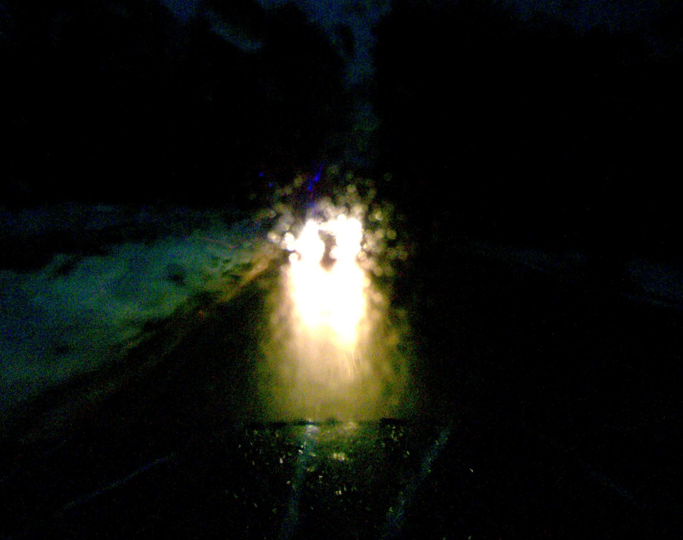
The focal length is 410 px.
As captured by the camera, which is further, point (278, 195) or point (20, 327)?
point (278, 195)

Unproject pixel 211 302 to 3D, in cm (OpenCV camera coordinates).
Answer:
(-232, 55, 711)

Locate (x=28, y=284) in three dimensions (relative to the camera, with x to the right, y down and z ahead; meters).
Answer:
(-3.94, 0.19, 4.89)

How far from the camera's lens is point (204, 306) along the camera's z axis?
676cm

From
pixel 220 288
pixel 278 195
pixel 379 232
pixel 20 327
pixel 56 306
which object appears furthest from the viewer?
pixel 278 195

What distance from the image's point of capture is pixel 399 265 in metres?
12.4

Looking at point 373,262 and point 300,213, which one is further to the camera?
point 300,213

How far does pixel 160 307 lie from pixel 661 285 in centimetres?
1760

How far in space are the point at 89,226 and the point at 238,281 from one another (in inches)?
184

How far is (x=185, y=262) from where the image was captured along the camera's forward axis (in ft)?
28.3

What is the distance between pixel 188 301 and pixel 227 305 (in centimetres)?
89

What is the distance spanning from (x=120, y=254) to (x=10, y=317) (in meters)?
3.51

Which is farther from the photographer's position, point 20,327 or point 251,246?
point 251,246

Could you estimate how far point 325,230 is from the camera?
615 inches

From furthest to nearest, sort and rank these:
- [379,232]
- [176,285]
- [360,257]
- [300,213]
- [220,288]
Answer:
[300,213] > [379,232] > [360,257] > [220,288] > [176,285]

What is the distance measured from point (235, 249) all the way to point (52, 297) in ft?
24.9

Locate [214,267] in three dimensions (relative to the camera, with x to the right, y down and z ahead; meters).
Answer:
(-2.97, -0.06, 9.27)

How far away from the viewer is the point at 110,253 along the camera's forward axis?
7.25 metres

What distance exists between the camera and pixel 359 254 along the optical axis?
15884 mm

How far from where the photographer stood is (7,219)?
32.3 ft

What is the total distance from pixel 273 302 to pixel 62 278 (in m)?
3.49

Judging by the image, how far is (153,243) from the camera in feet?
29.3

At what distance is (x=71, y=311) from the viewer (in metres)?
4.75
